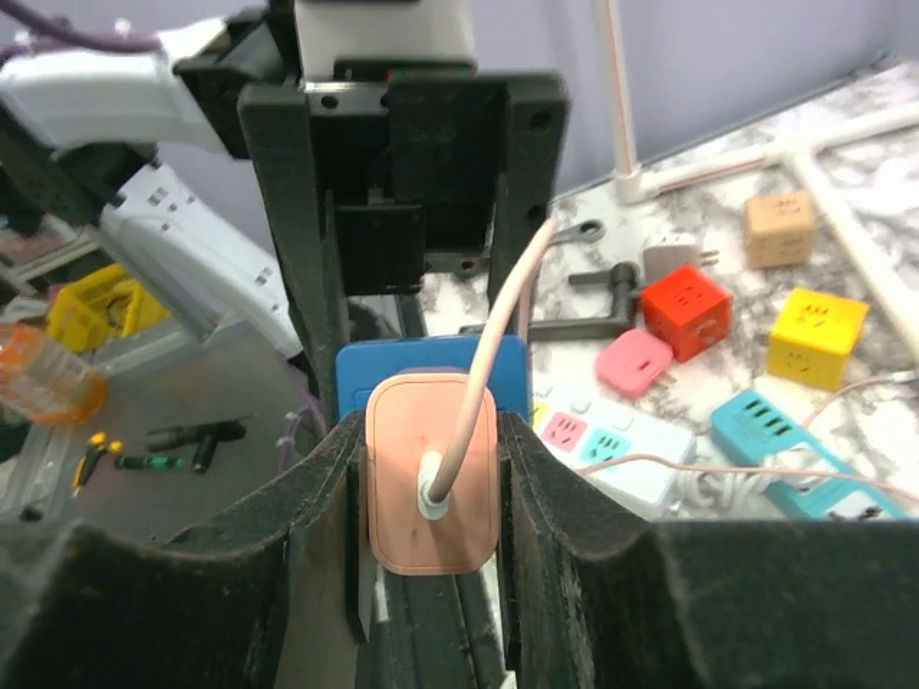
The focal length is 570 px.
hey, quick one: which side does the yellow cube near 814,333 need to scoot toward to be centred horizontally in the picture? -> left
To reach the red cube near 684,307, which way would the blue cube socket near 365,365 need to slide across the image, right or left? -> right
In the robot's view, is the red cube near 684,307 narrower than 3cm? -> No
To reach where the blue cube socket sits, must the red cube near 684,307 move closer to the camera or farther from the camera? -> closer
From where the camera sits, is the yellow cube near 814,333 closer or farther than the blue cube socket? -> farther
